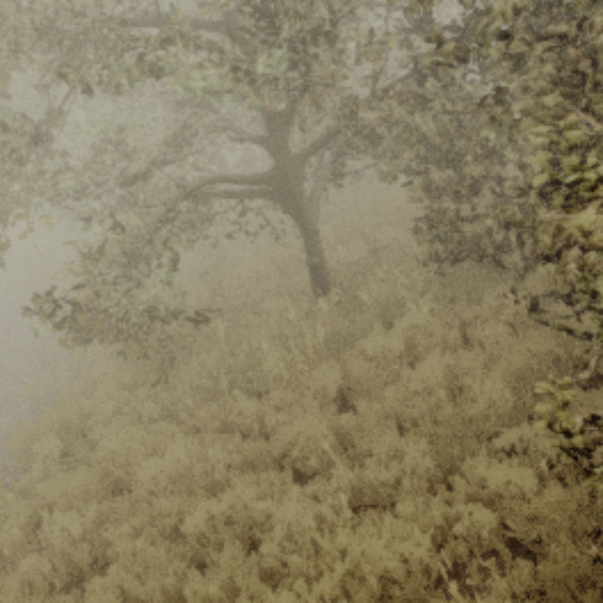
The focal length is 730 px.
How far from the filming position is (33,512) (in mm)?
8425

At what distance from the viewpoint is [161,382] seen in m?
10.4

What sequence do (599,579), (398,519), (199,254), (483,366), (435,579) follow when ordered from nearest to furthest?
(599,579) < (435,579) < (398,519) < (483,366) < (199,254)

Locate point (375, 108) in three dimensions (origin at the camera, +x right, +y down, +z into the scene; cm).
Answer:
(91, -256, 981)

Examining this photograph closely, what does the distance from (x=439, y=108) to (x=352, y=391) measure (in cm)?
346

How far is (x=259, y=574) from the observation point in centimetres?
645

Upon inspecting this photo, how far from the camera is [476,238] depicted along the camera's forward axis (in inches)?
395

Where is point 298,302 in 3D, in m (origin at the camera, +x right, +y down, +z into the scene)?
(-0.13, -0.01, 10.86)

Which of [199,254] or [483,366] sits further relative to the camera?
[199,254]

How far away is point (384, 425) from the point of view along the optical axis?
25.5 ft

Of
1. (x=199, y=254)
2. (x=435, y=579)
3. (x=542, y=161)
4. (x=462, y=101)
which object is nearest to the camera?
(x=542, y=161)

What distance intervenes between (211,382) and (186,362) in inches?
60.7

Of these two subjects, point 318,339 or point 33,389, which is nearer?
point 318,339

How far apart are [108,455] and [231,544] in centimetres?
259

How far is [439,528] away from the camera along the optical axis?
21.3 feet

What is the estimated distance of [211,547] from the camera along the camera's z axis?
6.98 m

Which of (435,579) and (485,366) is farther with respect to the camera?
(485,366)

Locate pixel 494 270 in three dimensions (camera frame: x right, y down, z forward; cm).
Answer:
(254, -48, 1091)

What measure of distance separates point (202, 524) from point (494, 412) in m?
2.90

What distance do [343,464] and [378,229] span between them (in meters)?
8.24

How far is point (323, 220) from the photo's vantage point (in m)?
16.6

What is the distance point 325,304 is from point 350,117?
2.66 metres

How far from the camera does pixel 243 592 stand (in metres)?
5.91
